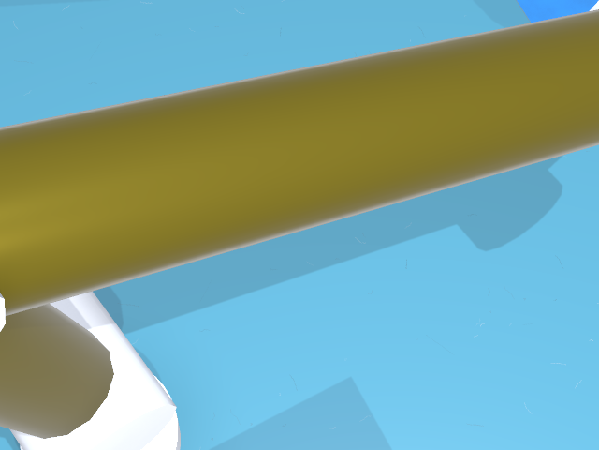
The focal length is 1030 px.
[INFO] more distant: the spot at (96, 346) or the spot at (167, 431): spot at (167, 431)
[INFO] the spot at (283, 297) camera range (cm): 61
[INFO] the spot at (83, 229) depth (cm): 26
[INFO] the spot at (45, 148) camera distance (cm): 26
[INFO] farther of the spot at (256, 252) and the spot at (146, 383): spot at (256, 252)
